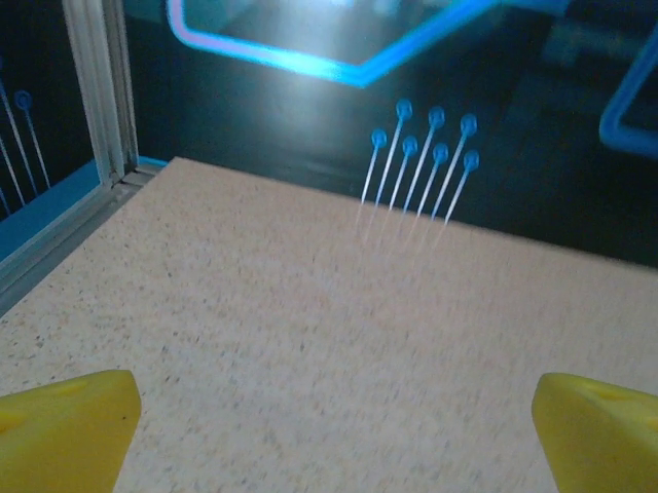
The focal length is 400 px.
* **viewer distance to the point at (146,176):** 20.0 inches.
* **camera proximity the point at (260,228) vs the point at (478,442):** The point at (478,442).
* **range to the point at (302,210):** 18.8 inches.
